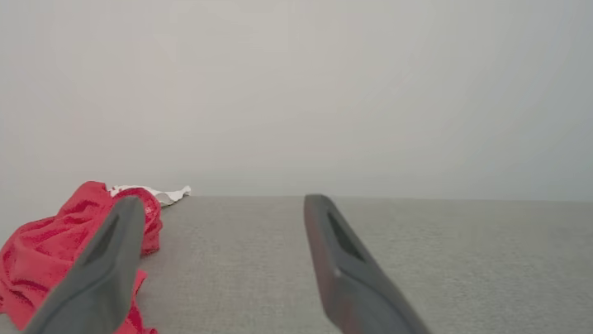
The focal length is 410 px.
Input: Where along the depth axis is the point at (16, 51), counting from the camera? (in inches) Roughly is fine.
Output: 23 in
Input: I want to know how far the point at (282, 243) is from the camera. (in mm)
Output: 412 mm
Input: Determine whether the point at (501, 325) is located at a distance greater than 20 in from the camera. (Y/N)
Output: N
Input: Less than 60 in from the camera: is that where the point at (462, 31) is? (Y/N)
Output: Y
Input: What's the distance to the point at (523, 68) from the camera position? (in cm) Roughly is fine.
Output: 64 cm
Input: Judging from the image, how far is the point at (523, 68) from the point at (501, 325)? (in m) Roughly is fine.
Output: 0.45 m
